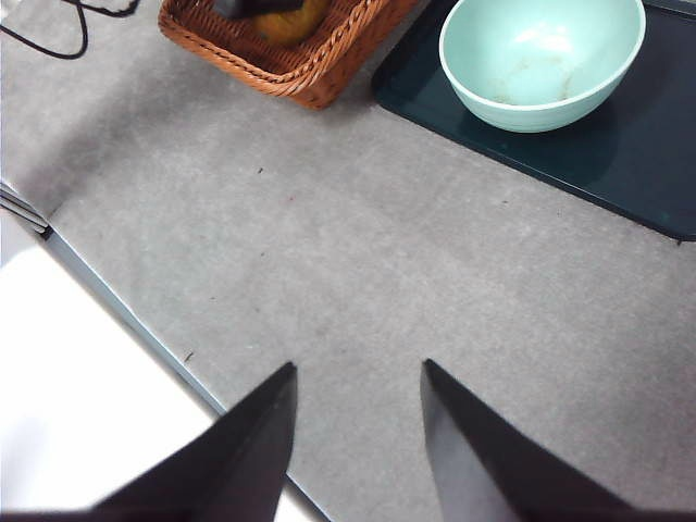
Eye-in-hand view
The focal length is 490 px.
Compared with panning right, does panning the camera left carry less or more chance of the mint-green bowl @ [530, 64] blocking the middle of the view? less
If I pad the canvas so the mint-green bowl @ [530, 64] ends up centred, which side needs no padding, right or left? left
